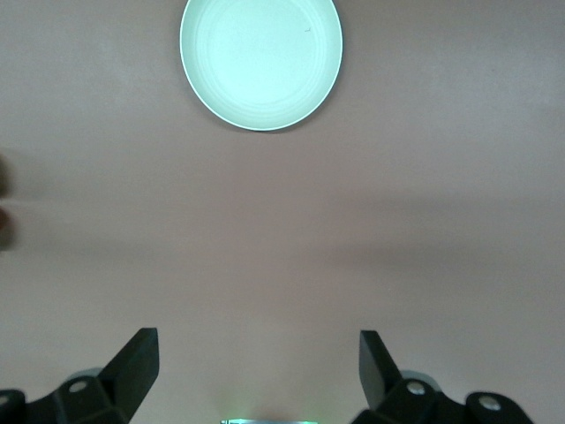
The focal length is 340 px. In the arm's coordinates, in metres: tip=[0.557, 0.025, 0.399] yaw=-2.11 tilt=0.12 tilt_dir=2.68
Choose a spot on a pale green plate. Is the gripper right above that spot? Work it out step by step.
Pale green plate: at (261, 59)
Going straight down, the gripper lands at: (272, 192)
Gap right in the image: about -0.012 m
Gap up in the image: about 0.197 m
Image right, in the arm's axes = (cos(yaw), sin(yaw)) = (cos(-2.11), sin(-2.11)) = (-0.513, -0.858)
Image up, in the arm's axes = (-sin(yaw), cos(yaw)) = (0.858, -0.513)
Move = gap right * image right + gap up * image up = -0.012 * (-0.513, -0.858) + 0.197 * (0.858, -0.513) = (0.175, -0.091) m
New position = tip + move = (0.557, 0.025) + (0.175, -0.091) = (0.732, -0.066) m
Distance to move = sqrt(0.175^2 + (-0.091)^2) = 0.197 m
Lined up (within 0.02 m)? 0.197 >= 0.02, so no
